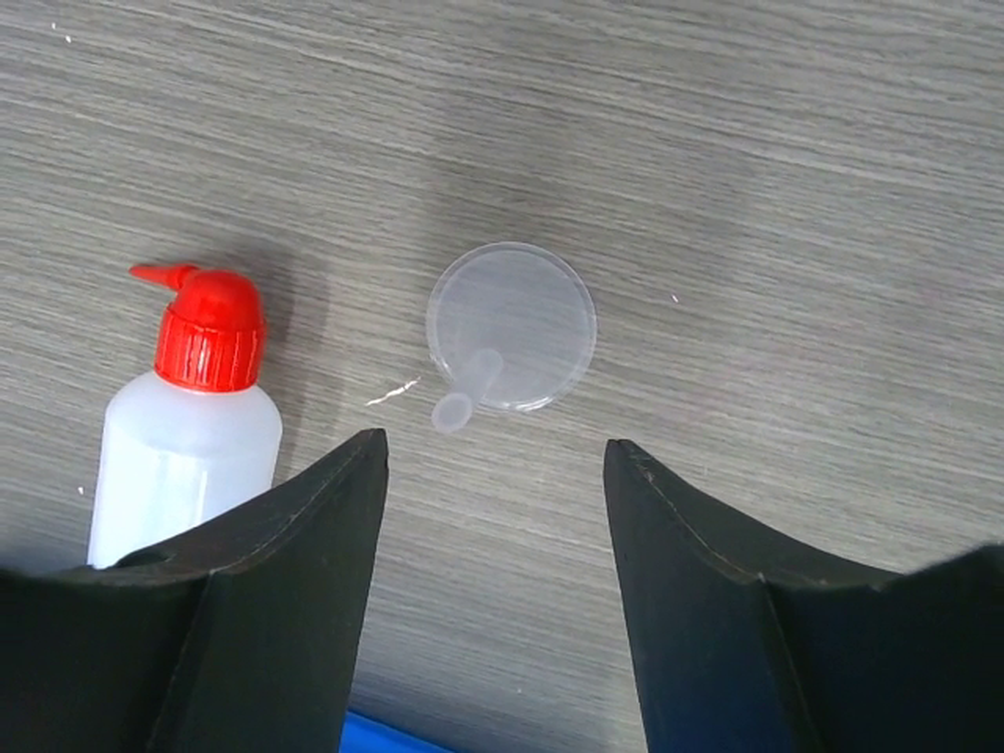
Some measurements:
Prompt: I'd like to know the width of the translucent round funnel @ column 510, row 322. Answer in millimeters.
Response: 63

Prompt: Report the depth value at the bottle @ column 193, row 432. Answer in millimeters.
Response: 204

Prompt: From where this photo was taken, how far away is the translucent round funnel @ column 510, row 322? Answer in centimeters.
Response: 22.9

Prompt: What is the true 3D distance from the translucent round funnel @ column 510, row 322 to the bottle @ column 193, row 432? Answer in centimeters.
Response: 11.6

